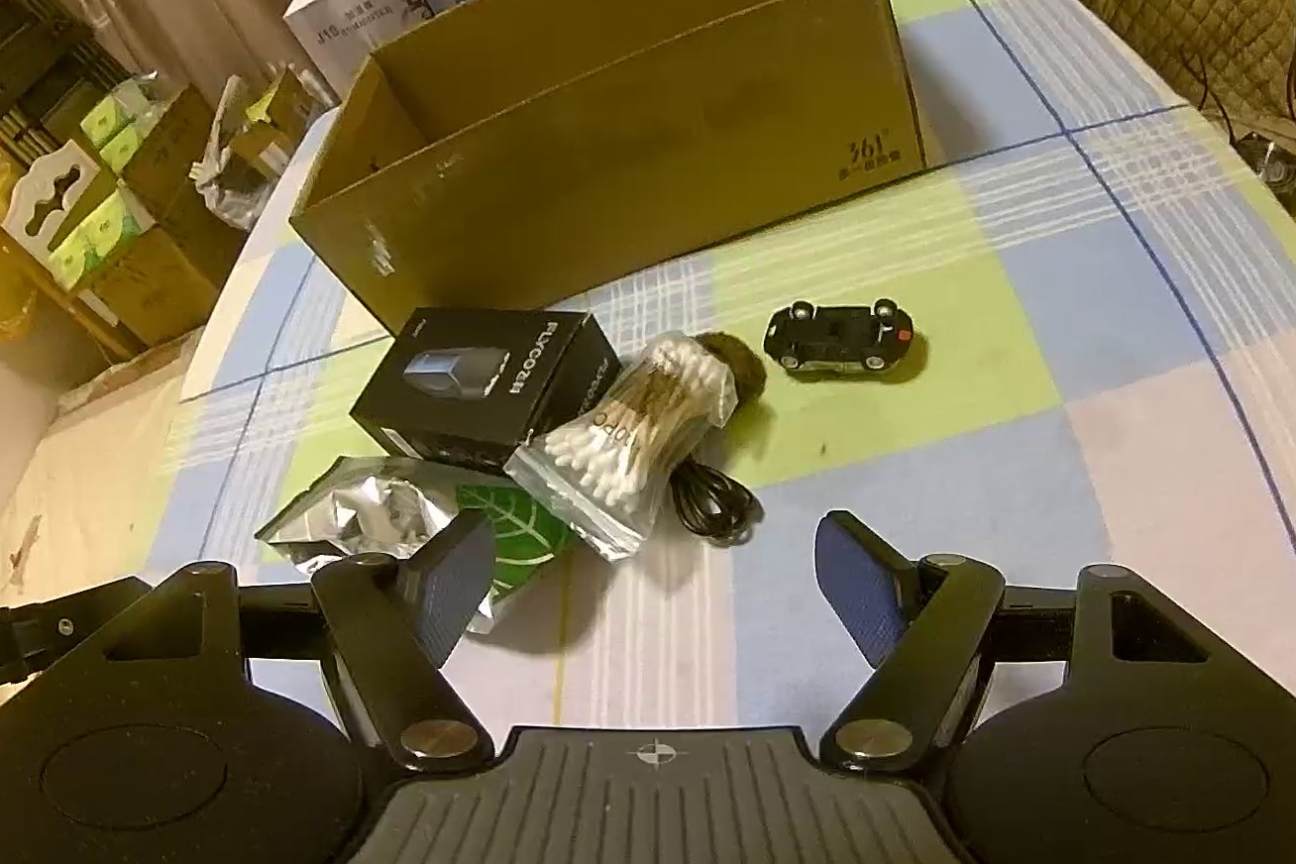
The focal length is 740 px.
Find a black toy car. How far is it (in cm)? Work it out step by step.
Pixel: (835, 339)
Edge pixels: (765, 335), (913, 335)
Span in pixels = 913 - 765 = 148 px
Physical span: about 6.6 cm
Depth = focal length * physical span / span in pixels = 740 * 6.6 / 148 = 33.0 cm
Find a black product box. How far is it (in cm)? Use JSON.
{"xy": [467, 383], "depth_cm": 35.5}
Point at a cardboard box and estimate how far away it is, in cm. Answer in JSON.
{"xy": [698, 80], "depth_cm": 33.7}
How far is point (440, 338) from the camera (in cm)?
39.0
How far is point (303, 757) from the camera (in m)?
0.05
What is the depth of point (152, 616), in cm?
6.8
